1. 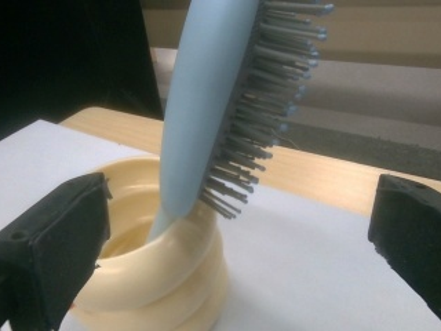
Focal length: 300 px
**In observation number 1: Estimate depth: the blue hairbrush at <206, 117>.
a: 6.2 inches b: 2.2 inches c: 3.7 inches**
c: 3.7 inches

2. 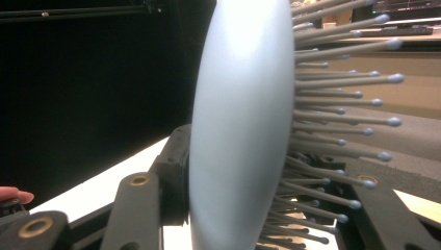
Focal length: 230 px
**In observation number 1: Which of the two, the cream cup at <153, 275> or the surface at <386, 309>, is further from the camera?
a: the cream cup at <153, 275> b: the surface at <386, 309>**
b: the surface at <386, 309>

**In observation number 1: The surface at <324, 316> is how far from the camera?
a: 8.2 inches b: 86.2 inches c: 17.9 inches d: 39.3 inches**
a: 8.2 inches

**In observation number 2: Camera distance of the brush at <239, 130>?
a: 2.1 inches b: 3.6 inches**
a: 2.1 inches

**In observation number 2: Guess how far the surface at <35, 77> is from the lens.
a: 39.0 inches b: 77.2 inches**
a: 39.0 inches

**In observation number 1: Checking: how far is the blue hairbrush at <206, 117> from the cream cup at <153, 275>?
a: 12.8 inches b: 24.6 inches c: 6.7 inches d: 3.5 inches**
d: 3.5 inches

